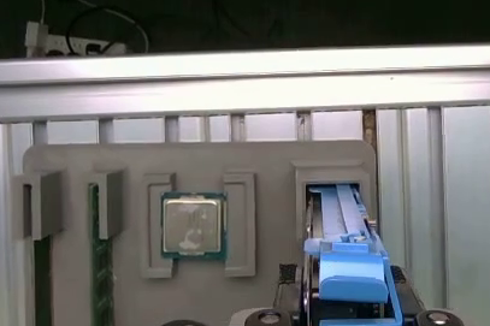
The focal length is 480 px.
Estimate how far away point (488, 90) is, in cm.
29.3
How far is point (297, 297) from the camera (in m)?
0.13
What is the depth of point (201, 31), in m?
1.11
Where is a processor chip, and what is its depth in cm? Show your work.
Location: (193, 217)
Opposite edges: (193, 195), (193, 256)
Apparent span = 256 - 195 = 61 px
True span ≈ 3.5 cm
Depth = focal length · true span / apparent span = 480 · 3.5 / 61 = 27.5 cm
